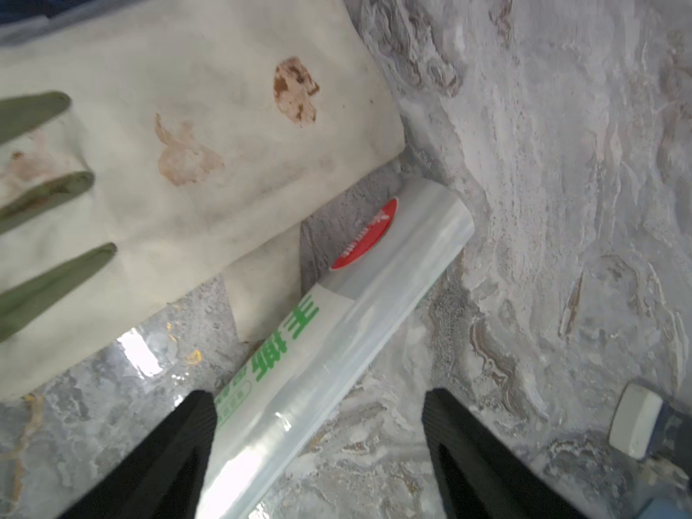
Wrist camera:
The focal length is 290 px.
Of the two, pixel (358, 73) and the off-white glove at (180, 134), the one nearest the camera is the off-white glove at (180, 134).
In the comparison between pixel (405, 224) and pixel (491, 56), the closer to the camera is pixel (405, 224).
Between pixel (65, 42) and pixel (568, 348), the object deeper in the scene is pixel (568, 348).
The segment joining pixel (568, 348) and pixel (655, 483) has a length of 15 cm.
